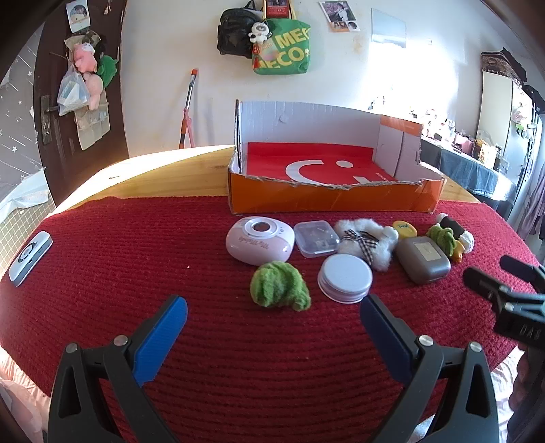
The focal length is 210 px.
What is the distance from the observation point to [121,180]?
326 mm

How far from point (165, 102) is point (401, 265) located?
41.64 inches

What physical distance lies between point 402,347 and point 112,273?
20.9 centimetres

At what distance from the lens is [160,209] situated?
9.07 inches

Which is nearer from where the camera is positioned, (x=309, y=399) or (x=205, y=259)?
(x=309, y=399)

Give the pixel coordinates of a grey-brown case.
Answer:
(422, 259)

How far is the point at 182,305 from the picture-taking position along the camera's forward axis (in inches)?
3.99

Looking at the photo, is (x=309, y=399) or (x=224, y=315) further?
(x=224, y=315)

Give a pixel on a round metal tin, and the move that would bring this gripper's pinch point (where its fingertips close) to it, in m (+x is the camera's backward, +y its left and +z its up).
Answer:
(345, 277), offset (0.003, -0.047, 0.007)

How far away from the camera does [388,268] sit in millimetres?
153

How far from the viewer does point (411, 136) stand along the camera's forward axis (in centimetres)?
24.7

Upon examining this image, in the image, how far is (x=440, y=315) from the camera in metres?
0.114

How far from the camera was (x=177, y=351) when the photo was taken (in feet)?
0.334

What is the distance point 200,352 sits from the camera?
4.05 inches

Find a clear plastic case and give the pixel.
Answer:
[314,238]

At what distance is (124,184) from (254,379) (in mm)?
387

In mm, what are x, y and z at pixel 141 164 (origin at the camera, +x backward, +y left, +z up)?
(-405, 309, 167)

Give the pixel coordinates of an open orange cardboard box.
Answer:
(333, 197)

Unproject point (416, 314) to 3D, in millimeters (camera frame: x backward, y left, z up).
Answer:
(-119, -106, -58)

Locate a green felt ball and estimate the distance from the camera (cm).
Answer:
(279, 286), 11.9 cm

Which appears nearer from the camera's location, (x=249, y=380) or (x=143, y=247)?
(x=249, y=380)

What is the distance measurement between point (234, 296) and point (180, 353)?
5.4 centimetres

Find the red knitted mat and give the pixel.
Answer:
[136,272]
